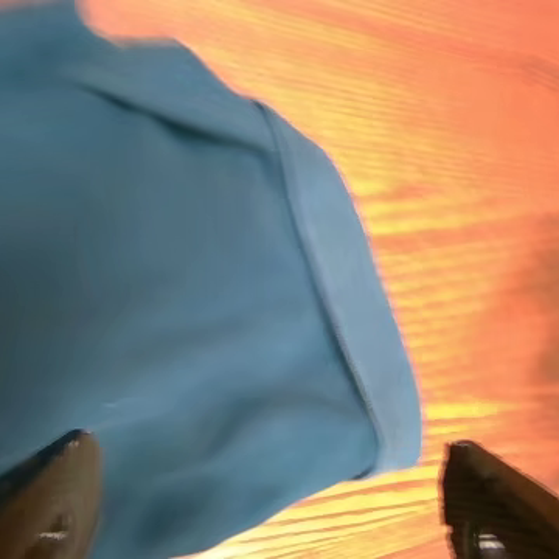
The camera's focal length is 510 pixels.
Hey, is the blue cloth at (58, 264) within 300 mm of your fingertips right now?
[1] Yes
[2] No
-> [1] Yes
